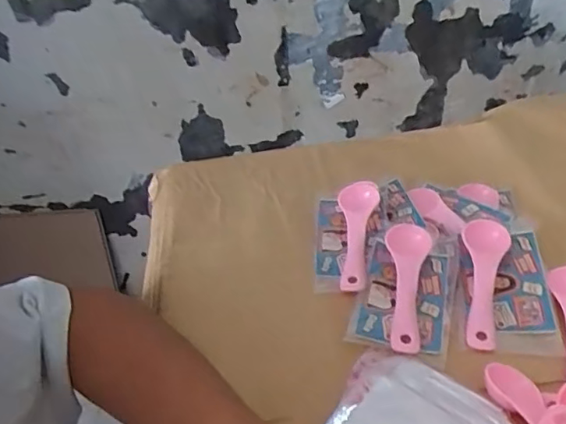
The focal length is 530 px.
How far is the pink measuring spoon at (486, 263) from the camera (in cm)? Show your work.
Edges: (485, 219), (485, 351)
Actual size across the line of sight ≈ 10.0 cm
Size in pixels = 351 - 219 = 132 px
Distance from the camera = focal length · actual size / size in pixels = 530 · 10.0 / 132 = 40.2 cm
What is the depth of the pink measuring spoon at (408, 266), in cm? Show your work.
Edges: (408, 224), (408, 354)
Actual size across the line of sight ≈ 9.8 cm
Size in pixels = 354 - 224 = 130 px
Distance from the camera = focal length · actual size / size in pixels = 530 · 9.8 / 130 = 40.0 cm
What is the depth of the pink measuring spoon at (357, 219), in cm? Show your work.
Edges: (358, 181), (358, 291)
Actual size across the line of sight ≈ 9.4 cm
Size in pixels = 291 - 181 = 110 px
Distance from the camera = focal length · actual size / size in pixels = 530 · 9.4 / 110 = 45.3 cm
